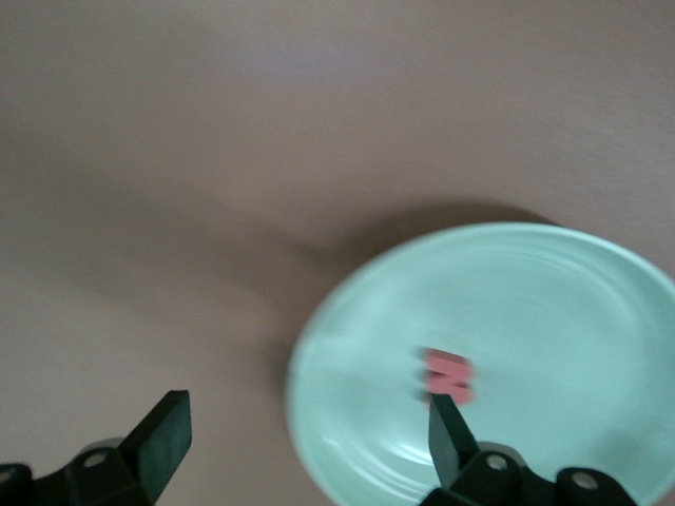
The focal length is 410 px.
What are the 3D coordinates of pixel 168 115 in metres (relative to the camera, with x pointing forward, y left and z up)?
(0.186, 0.079, 0.064)

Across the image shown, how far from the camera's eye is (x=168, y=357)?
235mm

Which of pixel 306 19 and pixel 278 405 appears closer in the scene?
pixel 306 19

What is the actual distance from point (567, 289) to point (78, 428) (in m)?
0.300

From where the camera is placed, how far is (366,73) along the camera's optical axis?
0.173 metres

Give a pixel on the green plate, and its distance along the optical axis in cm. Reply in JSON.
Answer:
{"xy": [348, 348], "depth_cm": 21.1}

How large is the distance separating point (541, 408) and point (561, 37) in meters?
0.180

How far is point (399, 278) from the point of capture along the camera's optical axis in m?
0.194

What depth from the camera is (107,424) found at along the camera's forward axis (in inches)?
10.13

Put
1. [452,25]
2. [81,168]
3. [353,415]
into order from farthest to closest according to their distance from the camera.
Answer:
[353,415]
[81,168]
[452,25]

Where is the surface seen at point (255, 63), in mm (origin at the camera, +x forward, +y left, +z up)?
(176, 37, 83)

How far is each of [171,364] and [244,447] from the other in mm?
71

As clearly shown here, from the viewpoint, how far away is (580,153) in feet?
0.583

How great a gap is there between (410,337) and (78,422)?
0.219 metres

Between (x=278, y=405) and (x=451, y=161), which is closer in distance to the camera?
(x=451, y=161)

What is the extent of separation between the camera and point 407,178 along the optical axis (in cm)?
18.7

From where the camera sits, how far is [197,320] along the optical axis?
8.83 inches

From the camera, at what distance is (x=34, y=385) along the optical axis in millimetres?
250
